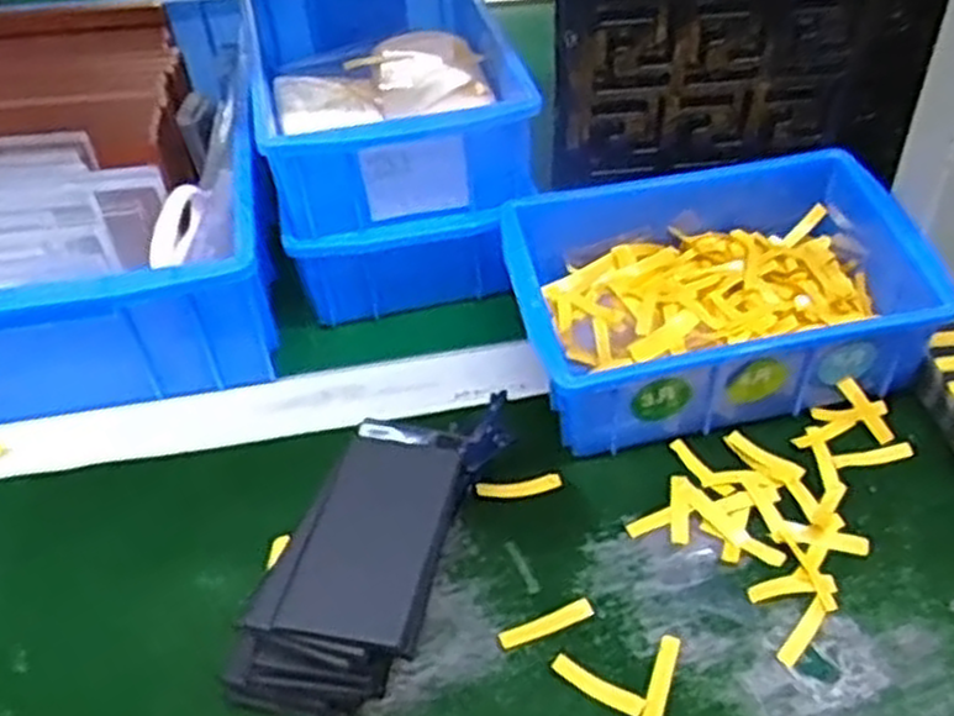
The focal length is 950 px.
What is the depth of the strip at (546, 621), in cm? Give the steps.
Edges: (499, 644), (592, 604)
Physical size ≈ 4.1 cm
Size in the image = √((592 − 499)² + (644 − 604)²) = 101 px
Depth = focal length × physical size ÷ size in the image = 950 × 4.1 ÷ 101 = 38.6 cm
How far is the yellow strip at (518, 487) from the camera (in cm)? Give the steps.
Edges: (475, 494), (563, 482)
Physical size ≈ 4.1 cm
Size in the image = √((563 − 475)² + (494 − 482)²) = 89 px
Depth = focal length × physical size ÷ size in the image = 950 × 4.1 ÷ 89 = 43.8 cm
